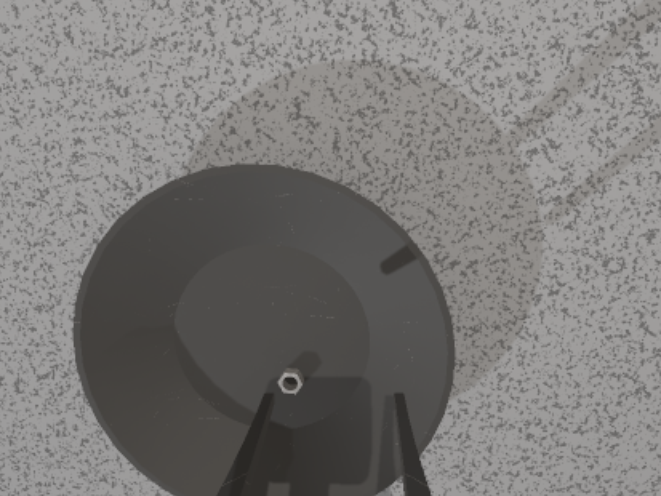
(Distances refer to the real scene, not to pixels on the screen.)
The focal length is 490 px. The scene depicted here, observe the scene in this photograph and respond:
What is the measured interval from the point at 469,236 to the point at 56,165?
0.18m

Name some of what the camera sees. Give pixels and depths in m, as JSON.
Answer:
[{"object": "plate", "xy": [252, 314], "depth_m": 0.217}, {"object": "nut", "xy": [287, 386], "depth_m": 0.220}]

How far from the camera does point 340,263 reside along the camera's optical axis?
20.6cm

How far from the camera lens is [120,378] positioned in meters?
0.22

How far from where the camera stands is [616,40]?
183 mm

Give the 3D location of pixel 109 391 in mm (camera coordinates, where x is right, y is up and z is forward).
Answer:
(-94, -61, 215)

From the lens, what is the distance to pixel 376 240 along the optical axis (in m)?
0.19

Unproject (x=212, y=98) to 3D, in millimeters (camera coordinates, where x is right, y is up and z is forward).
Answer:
(-48, 61, 203)

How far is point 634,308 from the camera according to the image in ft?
0.67

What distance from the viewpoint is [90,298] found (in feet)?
0.67

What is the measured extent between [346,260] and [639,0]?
0.15 metres

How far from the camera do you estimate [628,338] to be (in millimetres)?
207

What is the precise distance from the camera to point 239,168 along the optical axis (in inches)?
7.29
